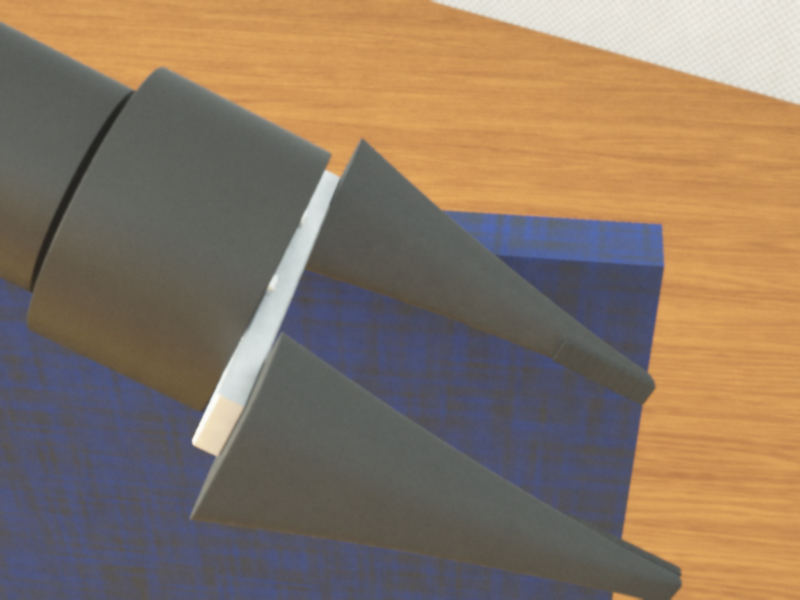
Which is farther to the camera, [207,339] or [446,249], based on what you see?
[446,249]

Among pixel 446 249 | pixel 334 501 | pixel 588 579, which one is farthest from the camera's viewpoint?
pixel 446 249

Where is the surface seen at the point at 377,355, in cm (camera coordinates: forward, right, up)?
(36.7, -0.7, -1.7)

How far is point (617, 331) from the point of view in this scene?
0.349 meters

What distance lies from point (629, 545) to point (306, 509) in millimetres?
72

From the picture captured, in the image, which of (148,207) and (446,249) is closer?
(148,207)

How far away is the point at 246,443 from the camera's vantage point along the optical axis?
0.691ft

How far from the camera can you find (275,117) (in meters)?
2.307

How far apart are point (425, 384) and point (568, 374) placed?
1.74 inches

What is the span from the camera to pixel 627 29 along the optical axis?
244.1cm

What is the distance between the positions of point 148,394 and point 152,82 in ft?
0.536

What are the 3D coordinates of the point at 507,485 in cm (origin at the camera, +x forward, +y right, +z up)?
(23.9, 2.1, -3.7)

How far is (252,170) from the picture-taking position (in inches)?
9.68

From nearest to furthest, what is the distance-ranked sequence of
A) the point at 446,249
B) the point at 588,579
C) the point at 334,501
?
the point at 334,501 → the point at 588,579 → the point at 446,249

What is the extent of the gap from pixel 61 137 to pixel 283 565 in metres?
0.237

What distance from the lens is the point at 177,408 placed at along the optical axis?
0.394 m

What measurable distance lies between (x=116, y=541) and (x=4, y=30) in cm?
24.0

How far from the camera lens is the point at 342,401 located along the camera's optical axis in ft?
0.732

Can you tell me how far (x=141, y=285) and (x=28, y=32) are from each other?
100.06 inches

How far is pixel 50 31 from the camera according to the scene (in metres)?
2.600

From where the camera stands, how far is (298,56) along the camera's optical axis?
98.23 inches

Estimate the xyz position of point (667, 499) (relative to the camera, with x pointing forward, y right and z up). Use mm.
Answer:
(1554, 346, -258)
